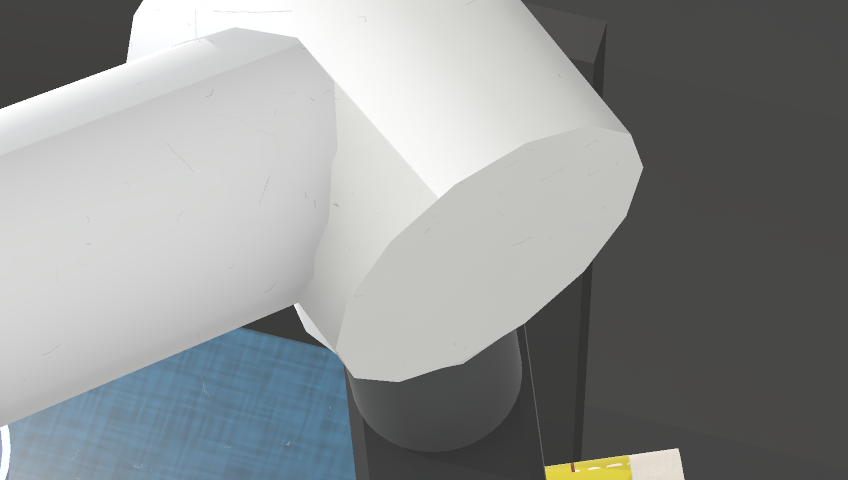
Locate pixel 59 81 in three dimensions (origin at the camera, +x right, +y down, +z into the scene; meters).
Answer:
(-0.152, -0.066, 1.459)

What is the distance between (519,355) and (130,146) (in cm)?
20.2

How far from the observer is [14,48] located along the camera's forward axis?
1446 millimetres

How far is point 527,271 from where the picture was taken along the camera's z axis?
820 millimetres

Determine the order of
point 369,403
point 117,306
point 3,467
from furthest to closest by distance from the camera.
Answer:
1. point 3,467
2. point 369,403
3. point 117,306

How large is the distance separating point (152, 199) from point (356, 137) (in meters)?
0.051

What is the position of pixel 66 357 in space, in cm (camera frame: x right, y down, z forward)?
(-7.7, 2.5, 74.9)

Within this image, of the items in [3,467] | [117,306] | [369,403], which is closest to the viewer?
[117,306]

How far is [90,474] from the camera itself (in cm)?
139.0

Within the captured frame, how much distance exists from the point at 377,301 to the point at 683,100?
4.658ft

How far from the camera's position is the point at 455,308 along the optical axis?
2.665ft

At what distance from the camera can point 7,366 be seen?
0.739 m

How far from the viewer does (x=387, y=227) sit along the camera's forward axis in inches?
30.23

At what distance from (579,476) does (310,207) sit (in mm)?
273

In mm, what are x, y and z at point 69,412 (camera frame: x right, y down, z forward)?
(-142, 69, 1404)

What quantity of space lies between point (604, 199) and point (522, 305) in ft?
0.118

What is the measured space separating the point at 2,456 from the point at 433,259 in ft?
1.757

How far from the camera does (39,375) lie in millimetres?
747

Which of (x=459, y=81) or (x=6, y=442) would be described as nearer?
(x=459, y=81)

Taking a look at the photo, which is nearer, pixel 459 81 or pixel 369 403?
pixel 459 81

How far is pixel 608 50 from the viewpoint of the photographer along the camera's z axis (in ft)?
7.252

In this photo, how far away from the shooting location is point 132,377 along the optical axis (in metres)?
1.411
